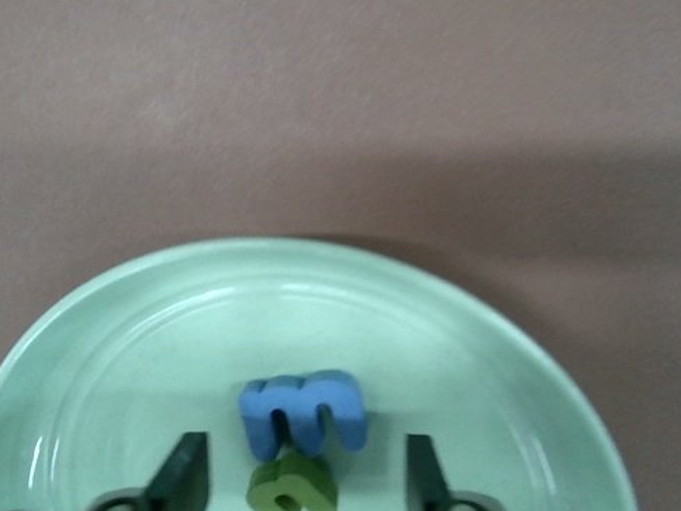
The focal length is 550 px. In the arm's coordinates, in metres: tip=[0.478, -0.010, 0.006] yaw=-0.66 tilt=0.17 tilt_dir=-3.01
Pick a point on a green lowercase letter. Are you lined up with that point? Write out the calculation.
Green lowercase letter: at (294, 489)
Spot straight below the gripper: (305, 479)
Offset right in the image ≈ -0.002 m
Offset up in the image ≈ -0.002 m
Image right, in the arm's axes = (cos(yaw), sin(yaw)) = (cos(-0.66), sin(-0.66)) = (0.790, -0.613)
Image up, in the arm's axes = (-sin(yaw), cos(yaw)) = (0.613, 0.790)
Move = offset right × image right + offset up × image up = -0.002 × (0.790, -0.613) + (-0.002) × (0.613, 0.790) = (-0.003, 0.000) m
Goal = tip + move = (0.478, -0.010) + (-0.003, 0.000) = (0.475, -0.010) m
Length of the move = √((-0.003)² + 0.000²) = 0.003 m
Lined up (within 0.02 m)? 0.003 < 0.02, so yes
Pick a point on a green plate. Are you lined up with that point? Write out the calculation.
Green plate: at (69, 354)
Spot straight below the gripper: (305, 479)
Offset right in the image ≈ -0.071 m
Offset up in the image ≈ 0.038 m
Image right, in the arm's axes = (cos(yaw), sin(yaw)) = (cos(-0.66), sin(-0.66)) = (0.790, -0.613)
Image up, in the arm's axes = (-sin(yaw), cos(yaw)) = (0.613, 0.790)
Move = offset right × image right + offset up × image up = -0.071 × (0.790, -0.613) + 0.038 × (0.613, 0.790) = (-0.033, 0.074) m
Goal = tip + move = (0.478, -0.010) + (-0.033, 0.074) = (0.445, 0.064) m
Length of the move = √((-0.033)² + 0.074²) = 0.081 m
Lined up (within 0.02 m)? 0.081 ≥ 0.02, so no
